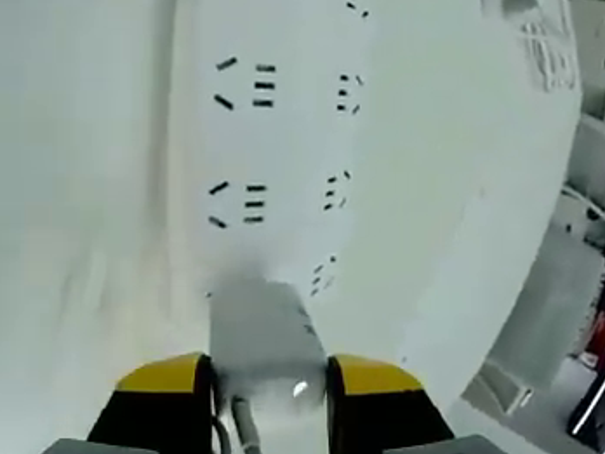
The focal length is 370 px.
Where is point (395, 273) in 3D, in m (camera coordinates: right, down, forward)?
(0.076, 0.039, 0.291)

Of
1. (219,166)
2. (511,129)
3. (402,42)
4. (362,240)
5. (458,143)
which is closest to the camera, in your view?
(219,166)

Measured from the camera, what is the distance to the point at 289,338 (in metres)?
0.120

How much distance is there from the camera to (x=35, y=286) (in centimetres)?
11.9

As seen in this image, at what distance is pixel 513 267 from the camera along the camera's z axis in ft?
2.064

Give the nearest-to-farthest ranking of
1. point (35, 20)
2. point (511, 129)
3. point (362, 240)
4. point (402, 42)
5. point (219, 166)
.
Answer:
point (35, 20)
point (219, 166)
point (402, 42)
point (362, 240)
point (511, 129)

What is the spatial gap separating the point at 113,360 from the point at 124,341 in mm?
13

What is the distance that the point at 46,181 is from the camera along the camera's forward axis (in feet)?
0.357

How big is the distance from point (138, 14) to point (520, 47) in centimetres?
39.8

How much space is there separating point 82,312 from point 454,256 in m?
0.348

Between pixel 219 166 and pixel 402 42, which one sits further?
pixel 402 42

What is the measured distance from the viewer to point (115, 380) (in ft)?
0.524

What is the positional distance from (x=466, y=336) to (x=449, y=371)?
3.25 inches

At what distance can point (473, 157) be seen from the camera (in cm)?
31.8

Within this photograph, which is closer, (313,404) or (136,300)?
(313,404)

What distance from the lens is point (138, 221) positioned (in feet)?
0.459

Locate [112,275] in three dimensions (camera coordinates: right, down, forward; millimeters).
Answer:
(-80, 22, 140)

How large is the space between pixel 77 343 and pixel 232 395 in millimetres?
88

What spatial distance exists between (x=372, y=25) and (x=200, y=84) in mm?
105

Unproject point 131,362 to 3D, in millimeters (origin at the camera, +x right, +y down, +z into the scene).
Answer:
(-85, 70, 162)

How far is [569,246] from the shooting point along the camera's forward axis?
33.32 inches

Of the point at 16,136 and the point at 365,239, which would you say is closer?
the point at 16,136

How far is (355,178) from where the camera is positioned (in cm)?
21.3
